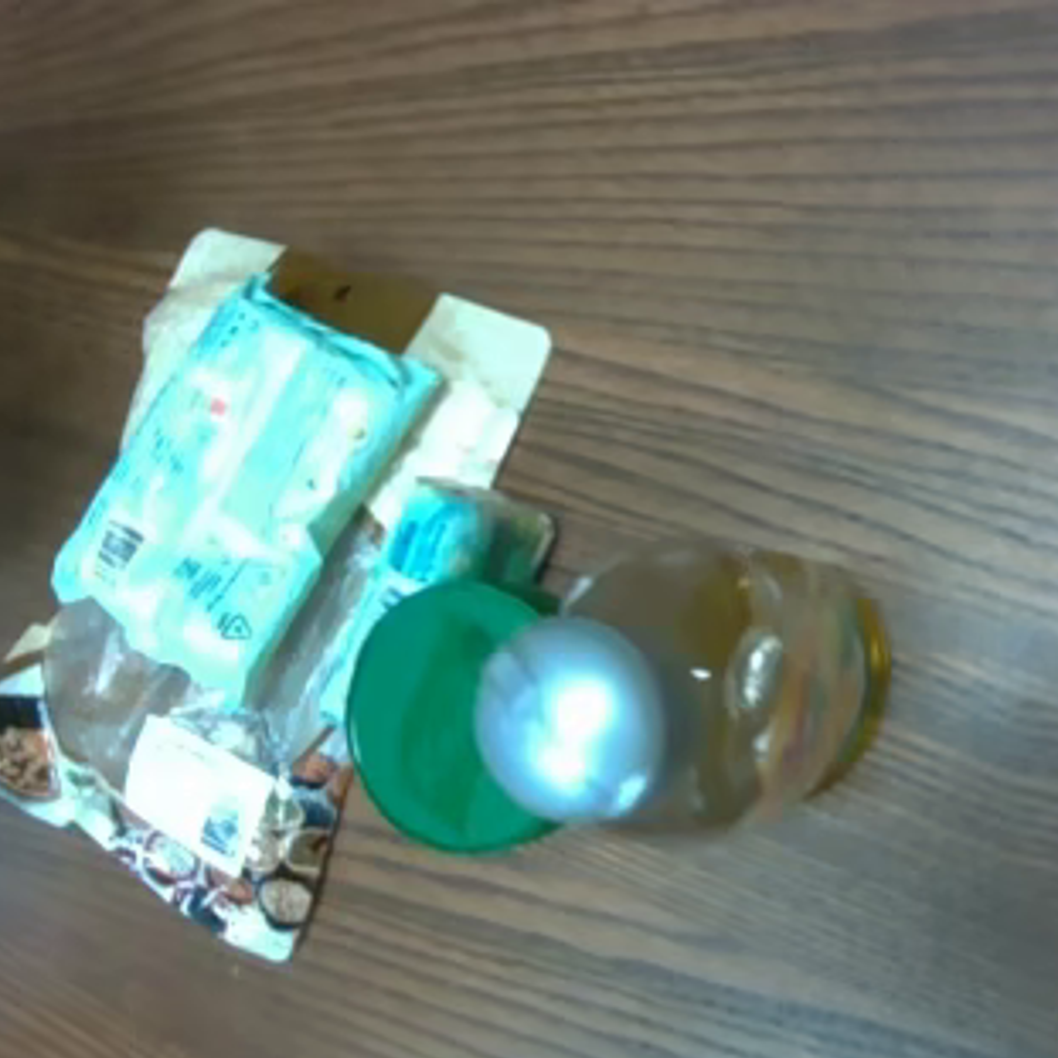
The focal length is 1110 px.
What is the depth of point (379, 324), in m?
0.369
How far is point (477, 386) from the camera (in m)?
0.356
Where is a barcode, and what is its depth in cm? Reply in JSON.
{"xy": [124, 542], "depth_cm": 35.2}
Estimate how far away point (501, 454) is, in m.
0.353
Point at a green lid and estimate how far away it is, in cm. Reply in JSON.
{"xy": [440, 634], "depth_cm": 26.7}
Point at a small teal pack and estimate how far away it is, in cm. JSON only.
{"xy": [287, 406], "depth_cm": 34.3}
